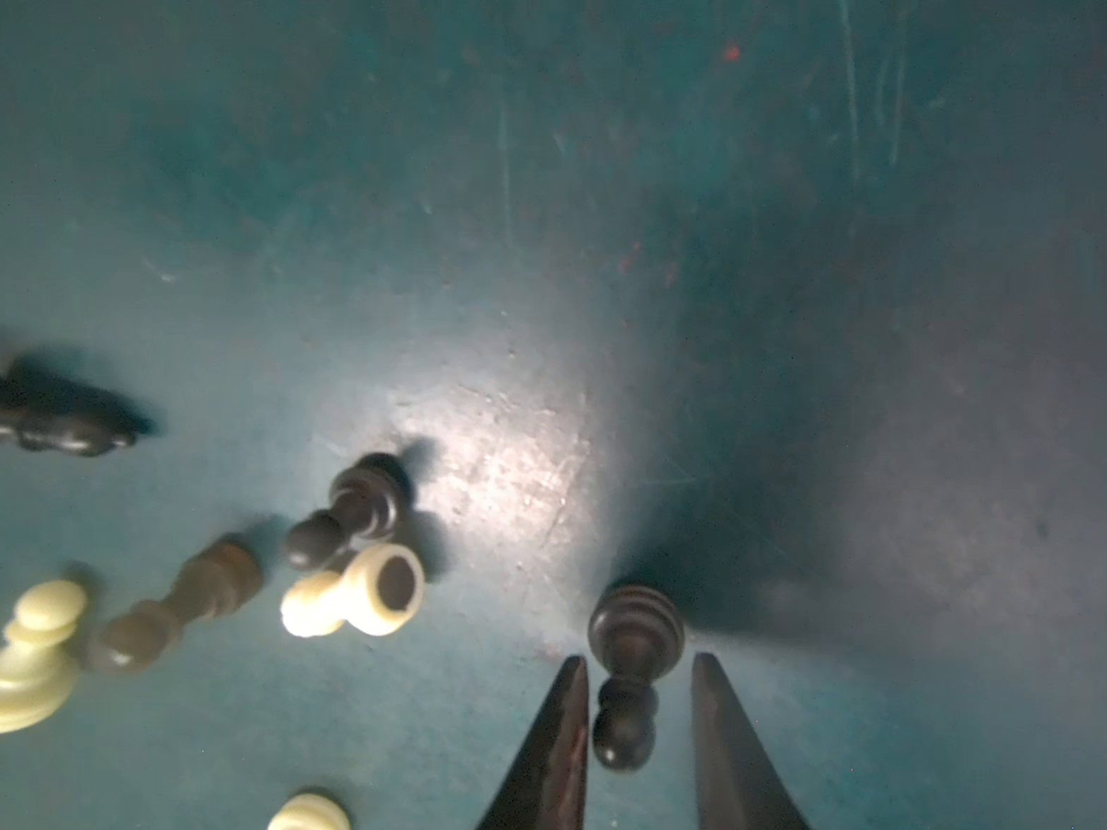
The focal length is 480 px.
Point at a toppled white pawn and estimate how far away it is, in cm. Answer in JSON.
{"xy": [373, 596], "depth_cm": 10.1}
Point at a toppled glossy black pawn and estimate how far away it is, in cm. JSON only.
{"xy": [638, 638], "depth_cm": 9.8}
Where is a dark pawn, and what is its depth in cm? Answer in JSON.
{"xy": [217, 581], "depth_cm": 11.0}
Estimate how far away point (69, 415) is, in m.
0.105
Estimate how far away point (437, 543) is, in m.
0.114
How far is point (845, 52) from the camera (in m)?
0.080
